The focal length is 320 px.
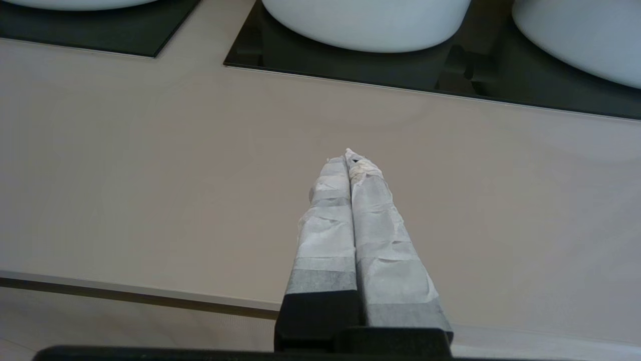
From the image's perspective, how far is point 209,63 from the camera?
0.380 m

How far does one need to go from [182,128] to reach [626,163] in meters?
0.447

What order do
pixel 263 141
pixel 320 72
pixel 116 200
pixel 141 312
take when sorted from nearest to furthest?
1. pixel 141 312
2. pixel 116 200
3. pixel 263 141
4. pixel 320 72

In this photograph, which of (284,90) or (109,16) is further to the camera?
(109,16)

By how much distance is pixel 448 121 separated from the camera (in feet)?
1.132

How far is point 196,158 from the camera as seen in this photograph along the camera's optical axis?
29.5 cm

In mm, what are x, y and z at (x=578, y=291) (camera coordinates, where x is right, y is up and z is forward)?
(193, -83, 242)

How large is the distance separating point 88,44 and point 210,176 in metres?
0.265

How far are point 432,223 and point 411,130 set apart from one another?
0.357 feet

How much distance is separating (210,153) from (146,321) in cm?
14.7

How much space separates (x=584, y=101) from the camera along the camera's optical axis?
37.5 cm

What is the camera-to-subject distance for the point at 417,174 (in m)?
0.299

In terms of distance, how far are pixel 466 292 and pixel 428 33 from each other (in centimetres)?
30.9

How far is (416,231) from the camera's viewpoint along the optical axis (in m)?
0.265

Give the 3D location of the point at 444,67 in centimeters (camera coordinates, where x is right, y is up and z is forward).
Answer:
(15.1, 14.1, 39.8)

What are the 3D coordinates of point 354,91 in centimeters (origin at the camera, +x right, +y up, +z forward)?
(3.5, 10.1, 36.3)

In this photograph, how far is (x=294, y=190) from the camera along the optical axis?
280 mm

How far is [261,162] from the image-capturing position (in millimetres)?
297

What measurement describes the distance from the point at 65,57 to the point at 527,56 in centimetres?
57.7

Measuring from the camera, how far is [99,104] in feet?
1.083

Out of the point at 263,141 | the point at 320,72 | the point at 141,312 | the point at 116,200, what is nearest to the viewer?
the point at 141,312

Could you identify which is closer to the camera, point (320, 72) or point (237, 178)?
point (237, 178)

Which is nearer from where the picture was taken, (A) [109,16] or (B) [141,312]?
(B) [141,312]
